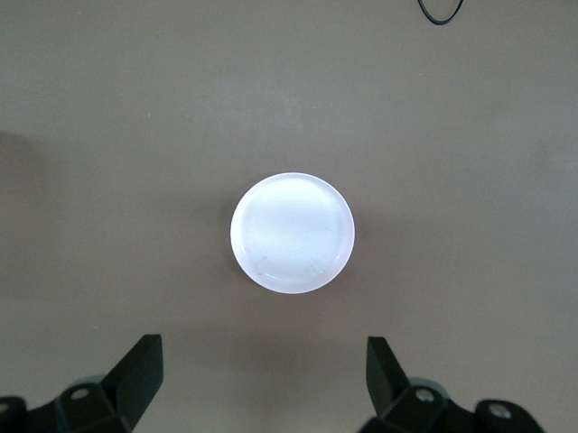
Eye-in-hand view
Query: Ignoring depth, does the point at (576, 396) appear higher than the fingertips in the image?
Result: No.
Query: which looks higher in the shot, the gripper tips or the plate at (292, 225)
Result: The plate at (292, 225) is higher in the shot.
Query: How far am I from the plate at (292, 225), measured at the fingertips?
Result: 36.6 cm, roughly.
